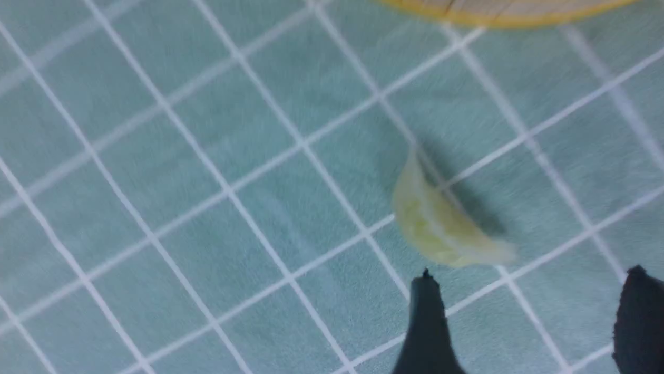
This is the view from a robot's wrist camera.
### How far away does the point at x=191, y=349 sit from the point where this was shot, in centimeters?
Approximately 22.1 cm.

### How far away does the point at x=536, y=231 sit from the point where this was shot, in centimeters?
Approximately 20.3 cm.

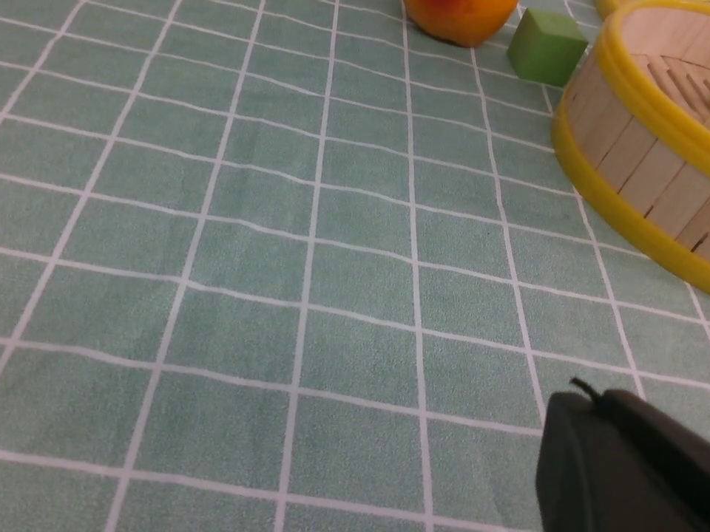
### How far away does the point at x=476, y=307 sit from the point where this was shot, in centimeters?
Approximately 28.4 cm.

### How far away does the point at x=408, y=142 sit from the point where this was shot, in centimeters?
Approximately 35.7 cm.

